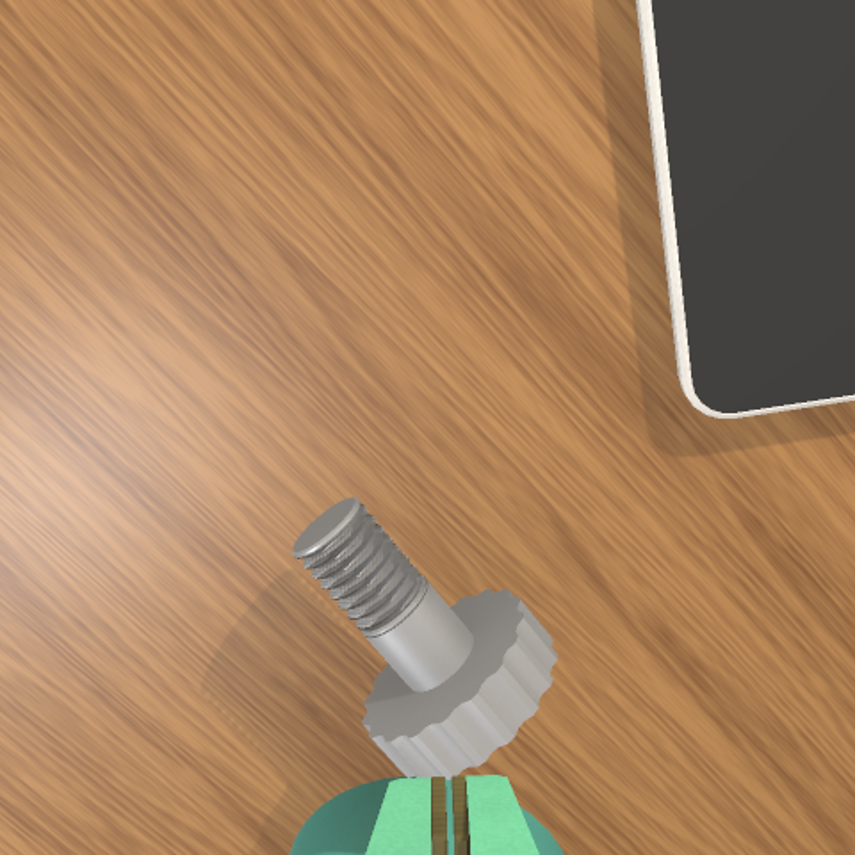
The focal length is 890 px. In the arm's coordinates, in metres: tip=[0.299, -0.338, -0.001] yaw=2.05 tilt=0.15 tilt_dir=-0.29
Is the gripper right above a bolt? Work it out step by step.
Bolt: pixel (430, 649)
Where the gripper would land: (475, 526)
Error right in the image ≈ -0.010 m
Error up in the image ≈ -0.014 m
Image right, in the arm's axes = (cos(yaw), sin(yaw)) = (cos(2.05), sin(2.05)) = (-0.461, 0.887)
Image up, in the arm's axes = (-sin(yaw), cos(yaw)) = (-0.887, -0.461)
Move = error right · image right + error up · image up = -0.010 · (-0.461, 0.887) + (-0.014) · (-0.887, -0.461) = (0.017, -0.002) m
New position = tip + move = (0.299, -0.338) + (0.017, -0.002) = (0.316, -0.340) m
Length of the move = √(0.017² + (-0.002)²) = 0.017 m
Lined up (within 0.02 m)? 0.017 < 0.02, so yes
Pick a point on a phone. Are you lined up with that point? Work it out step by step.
Phone: pixel (850, 193)
Where the gripper would land: (475, 526)
Error right in the image ≈ 0.078 m
Error up in the image ≈ 0.081 m
Image right, in the arm's axes = (cos(yaw), sin(yaw)) = (cos(2.05), sin(2.05)) = (-0.461, 0.887)
Image up, in the arm's axes = (-sin(yaw), cos(yaw)) = (-0.887, -0.461)
Move = error right · image right + error up · image up = 0.078 · (-0.461, 0.887) + 0.081 · (-0.887, -0.461) = (-0.108, 0.032) m
New position = tip + move = (0.299, -0.338) + (-0.108, 0.032) = (0.191, -0.306) m
Length of the move = √((-0.108)² + 0.032²) = 0.113 m
Lined up (within 0.02 m)? 0.113 ≥ 0.02, so no
